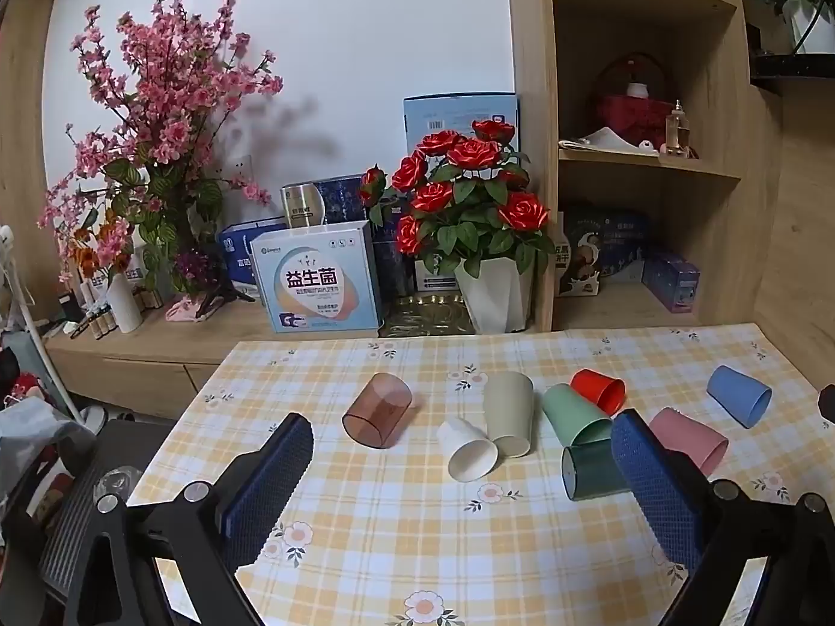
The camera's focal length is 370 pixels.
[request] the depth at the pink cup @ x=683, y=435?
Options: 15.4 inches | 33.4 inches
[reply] 15.4 inches
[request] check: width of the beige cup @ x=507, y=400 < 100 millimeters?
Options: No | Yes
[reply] Yes
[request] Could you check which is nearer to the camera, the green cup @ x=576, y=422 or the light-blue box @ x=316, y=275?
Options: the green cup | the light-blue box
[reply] the green cup
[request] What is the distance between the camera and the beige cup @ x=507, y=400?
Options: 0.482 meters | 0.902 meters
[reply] 0.482 meters
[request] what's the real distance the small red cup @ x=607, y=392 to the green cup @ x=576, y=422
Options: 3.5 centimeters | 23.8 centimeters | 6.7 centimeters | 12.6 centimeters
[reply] 12.6 centimeters
